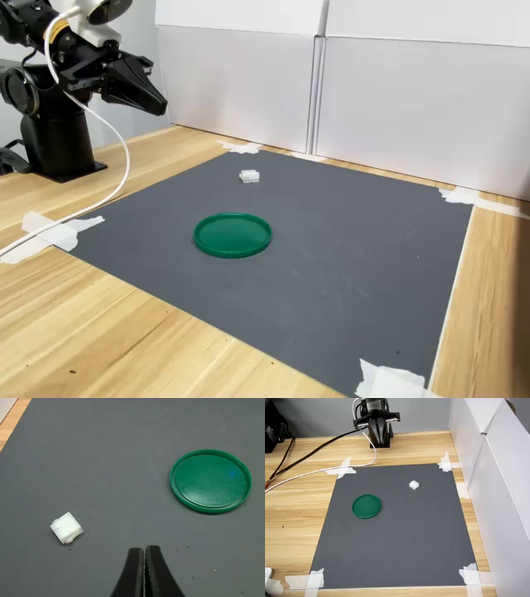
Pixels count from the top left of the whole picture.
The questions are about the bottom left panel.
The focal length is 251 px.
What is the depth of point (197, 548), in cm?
23.7
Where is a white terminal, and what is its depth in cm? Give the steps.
Location: (66, 527)
Opposite edges: (59, 518), (74, 539)
Size in pixels = sqrt((74 - 59)**2 + (539 - 518)**2) = 26 px
Actual size ~ 2.7 cm
Distance from the camera = focal length * actual size / size in pixels = 251 * 2.7 / 26 = 26.1 cm
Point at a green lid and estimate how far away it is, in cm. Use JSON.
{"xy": [211, 480], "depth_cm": 27.8}
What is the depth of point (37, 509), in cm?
28.7
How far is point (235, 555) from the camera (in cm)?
22.9
